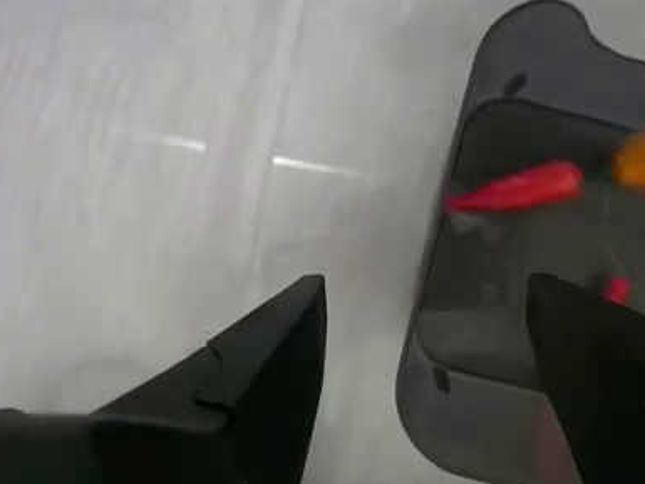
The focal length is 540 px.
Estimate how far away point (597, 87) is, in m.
0.207
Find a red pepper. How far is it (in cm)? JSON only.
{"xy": [513, 188], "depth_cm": 22.3}
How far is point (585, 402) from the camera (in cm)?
8.2
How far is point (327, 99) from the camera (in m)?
0.231
